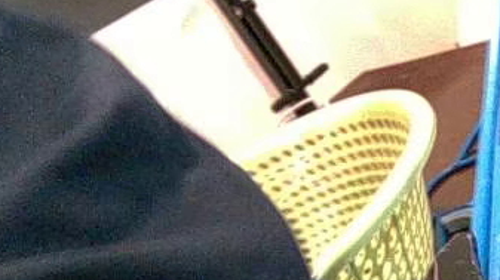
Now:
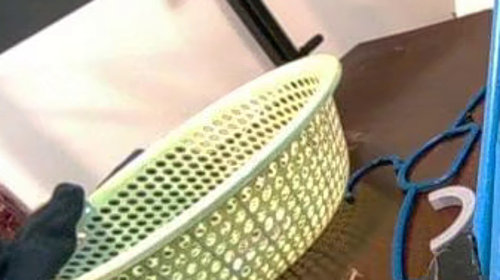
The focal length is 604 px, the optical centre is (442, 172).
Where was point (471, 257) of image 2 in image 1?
on the gripper
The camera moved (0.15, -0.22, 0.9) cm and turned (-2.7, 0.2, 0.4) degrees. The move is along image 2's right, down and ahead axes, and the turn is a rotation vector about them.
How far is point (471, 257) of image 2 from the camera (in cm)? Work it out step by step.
Match in image 1: it moves with the camera, so can't triangulate
Estimated depth: about 8.9 cm
